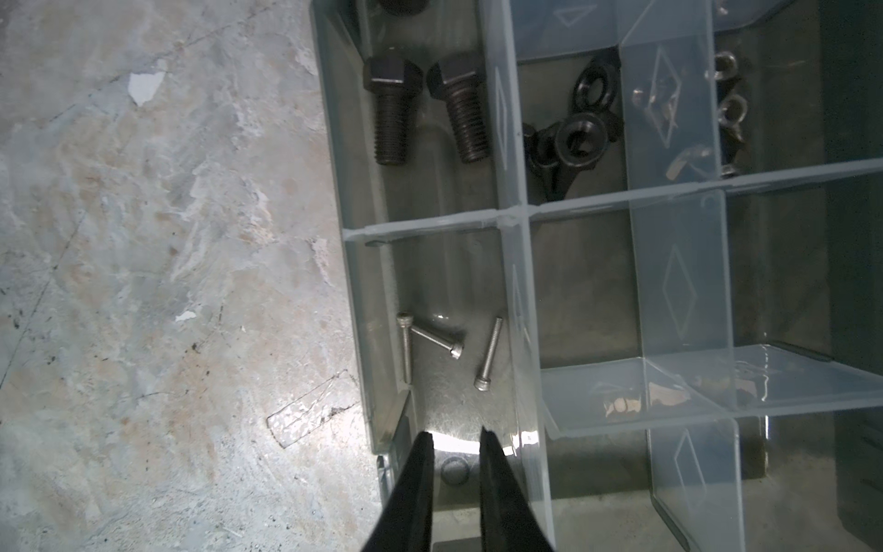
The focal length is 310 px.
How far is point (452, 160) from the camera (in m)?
0.157
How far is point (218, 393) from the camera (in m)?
0.171
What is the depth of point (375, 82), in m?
0.137
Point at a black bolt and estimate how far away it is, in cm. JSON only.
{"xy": [455, 77], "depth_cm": 13.4}
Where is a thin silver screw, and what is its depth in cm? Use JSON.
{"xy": [406, 319], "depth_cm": 15.9}
